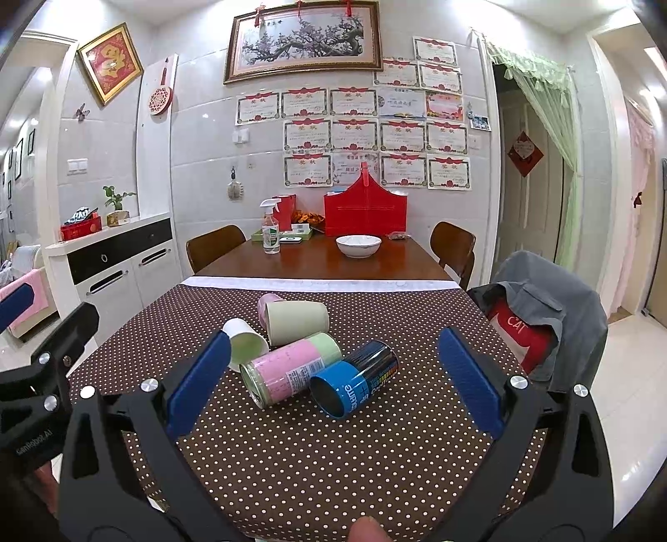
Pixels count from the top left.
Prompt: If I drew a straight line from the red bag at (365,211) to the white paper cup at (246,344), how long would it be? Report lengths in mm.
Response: 995 mm

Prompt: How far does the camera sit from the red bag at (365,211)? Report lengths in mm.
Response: 1249 mm

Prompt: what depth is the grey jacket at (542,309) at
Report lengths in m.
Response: 0.521 m

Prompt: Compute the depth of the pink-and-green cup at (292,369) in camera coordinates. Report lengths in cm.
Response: 30.0 cm

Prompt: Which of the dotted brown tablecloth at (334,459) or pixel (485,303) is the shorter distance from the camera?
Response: the dotted brown tablecloth at (334,459)

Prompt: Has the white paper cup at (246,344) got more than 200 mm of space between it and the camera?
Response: yes

